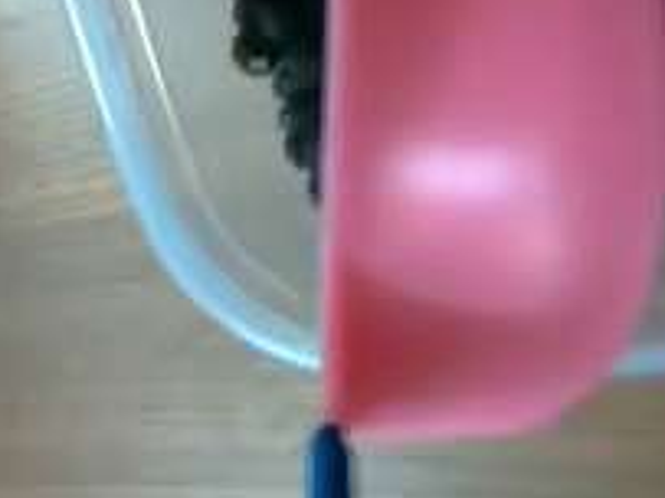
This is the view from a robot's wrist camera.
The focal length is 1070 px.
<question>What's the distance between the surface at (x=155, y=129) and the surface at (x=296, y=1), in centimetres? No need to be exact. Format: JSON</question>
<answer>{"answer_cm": 3}</answer>
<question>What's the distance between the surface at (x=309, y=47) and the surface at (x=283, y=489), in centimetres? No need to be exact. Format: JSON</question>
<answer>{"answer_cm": 14}</answer>
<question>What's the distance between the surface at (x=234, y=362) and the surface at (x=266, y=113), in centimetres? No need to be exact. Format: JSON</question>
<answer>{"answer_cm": 10}</answer>
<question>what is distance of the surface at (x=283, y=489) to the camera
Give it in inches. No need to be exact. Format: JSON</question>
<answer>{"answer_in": 11}</answer>
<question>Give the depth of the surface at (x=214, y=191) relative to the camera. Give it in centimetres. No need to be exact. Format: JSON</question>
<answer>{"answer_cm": 19}</answer>
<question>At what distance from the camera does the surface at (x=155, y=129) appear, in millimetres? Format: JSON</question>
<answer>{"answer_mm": 179}</answer>
